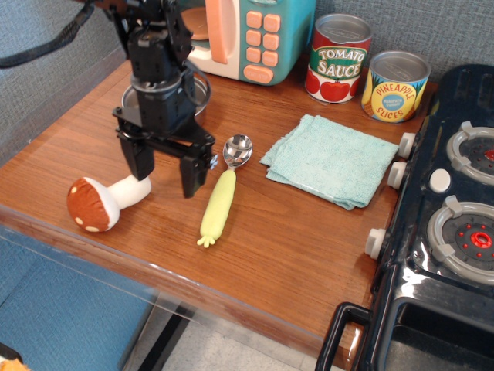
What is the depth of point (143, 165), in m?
0.445
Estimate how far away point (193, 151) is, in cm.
39.6
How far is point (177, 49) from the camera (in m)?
0.347
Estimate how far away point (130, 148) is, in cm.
42.0
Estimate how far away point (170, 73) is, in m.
0.362
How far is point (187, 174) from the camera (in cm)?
40.4
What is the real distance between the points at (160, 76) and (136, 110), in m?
0.069
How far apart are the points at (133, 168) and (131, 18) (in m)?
0.139
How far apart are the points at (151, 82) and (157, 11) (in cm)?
6.4
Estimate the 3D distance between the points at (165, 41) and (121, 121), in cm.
10.7
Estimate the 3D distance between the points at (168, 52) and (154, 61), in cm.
1.3
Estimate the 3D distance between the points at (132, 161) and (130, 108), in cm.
4.8
